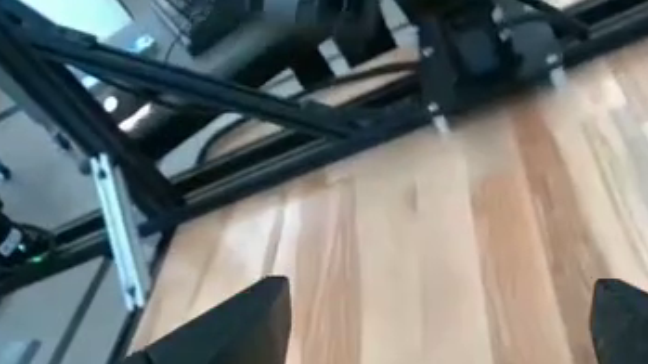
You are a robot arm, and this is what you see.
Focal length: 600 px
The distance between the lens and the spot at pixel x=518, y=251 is 15.0 in.
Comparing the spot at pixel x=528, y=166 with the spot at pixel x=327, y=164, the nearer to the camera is the spot at pixel x=528, y=166.
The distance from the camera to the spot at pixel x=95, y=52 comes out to 21.3 in.
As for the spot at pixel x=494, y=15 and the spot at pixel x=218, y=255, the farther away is the spot at pixel x=218, y=255.
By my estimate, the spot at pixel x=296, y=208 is 22.0 in from the camera.
